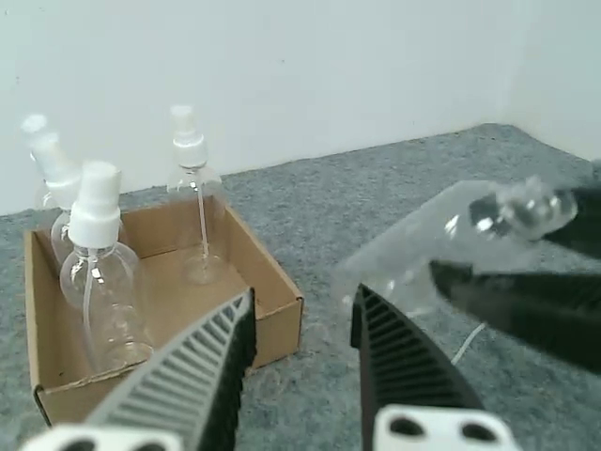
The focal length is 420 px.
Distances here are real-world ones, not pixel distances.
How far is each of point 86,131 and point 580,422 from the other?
1.616ft

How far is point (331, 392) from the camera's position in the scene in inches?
11.17

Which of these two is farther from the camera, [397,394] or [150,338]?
[150,338]

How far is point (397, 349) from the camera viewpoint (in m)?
0.099

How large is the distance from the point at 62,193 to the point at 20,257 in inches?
8.01

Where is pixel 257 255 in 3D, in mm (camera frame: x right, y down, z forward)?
(-33, 22, 340)

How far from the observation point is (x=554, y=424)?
0.893 feet

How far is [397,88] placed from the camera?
1.942ft

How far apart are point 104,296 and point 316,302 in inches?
6.89

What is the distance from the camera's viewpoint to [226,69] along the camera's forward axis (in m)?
0.472

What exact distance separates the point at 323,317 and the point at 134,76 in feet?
1.013

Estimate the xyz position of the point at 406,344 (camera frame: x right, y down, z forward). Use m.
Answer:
(0.025, 0.028, 0.100)

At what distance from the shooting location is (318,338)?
0.321m

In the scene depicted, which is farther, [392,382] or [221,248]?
[221,248]

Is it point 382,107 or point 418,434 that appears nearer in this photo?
point 418,434

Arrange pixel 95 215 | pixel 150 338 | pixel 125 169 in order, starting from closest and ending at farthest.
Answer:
1. pixel 95 215
2. pixel 150 338
3. pixel 125 169

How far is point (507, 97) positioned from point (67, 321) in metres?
0.703

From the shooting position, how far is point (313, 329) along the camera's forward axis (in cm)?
33.0

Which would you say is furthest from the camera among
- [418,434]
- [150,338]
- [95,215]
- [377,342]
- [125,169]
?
[125,169]

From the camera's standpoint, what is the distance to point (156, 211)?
0.376 m

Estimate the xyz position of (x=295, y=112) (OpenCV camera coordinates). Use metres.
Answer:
(-0.004, -0.147, 0.540)

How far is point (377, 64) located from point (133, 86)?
0.995ft

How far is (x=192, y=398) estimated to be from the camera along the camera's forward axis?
0.083 metres
